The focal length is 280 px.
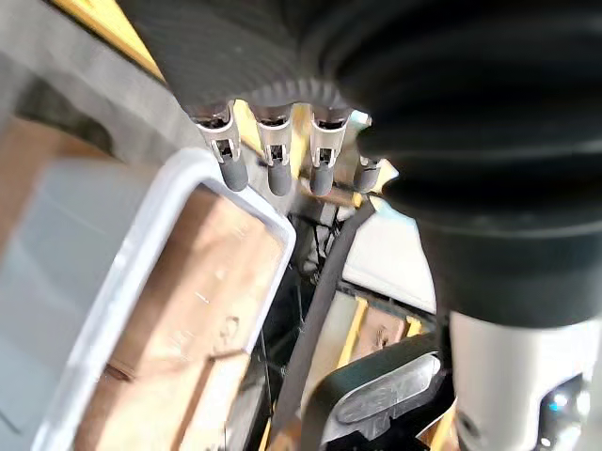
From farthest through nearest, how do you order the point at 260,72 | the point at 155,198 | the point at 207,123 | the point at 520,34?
the point at 155,198
the point at 207,123
the point at 260,72
the point at 520,34

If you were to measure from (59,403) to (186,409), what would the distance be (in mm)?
262

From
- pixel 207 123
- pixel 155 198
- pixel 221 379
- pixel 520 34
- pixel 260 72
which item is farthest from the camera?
pixel 221 379

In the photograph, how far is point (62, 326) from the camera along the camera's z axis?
32.6 cm

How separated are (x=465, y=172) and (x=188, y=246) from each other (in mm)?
351

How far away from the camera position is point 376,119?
0.199ft

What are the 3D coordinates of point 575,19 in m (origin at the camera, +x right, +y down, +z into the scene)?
(0.036, -0.029, 0.038)

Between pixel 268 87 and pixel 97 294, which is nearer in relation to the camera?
pixel 268 87

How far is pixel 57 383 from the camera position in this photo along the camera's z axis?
11.77 inches

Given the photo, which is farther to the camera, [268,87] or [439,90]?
[268,87]

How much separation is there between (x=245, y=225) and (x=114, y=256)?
7.00 inches

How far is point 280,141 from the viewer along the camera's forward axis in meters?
0.153

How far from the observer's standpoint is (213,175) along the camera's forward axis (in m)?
0.353

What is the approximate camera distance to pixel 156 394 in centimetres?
38.5

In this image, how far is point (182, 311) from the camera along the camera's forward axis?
36.9cm

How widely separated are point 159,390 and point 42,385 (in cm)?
12.6

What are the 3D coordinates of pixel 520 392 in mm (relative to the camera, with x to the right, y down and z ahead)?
(42, 31, 57)

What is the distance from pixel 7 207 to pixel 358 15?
23.63 inches

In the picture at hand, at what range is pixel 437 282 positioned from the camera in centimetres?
6.1

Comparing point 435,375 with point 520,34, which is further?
point 435,375

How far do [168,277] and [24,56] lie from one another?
1.832ft

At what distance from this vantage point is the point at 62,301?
1.106 ft

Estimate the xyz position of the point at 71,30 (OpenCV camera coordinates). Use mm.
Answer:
(-489, -422, 578)
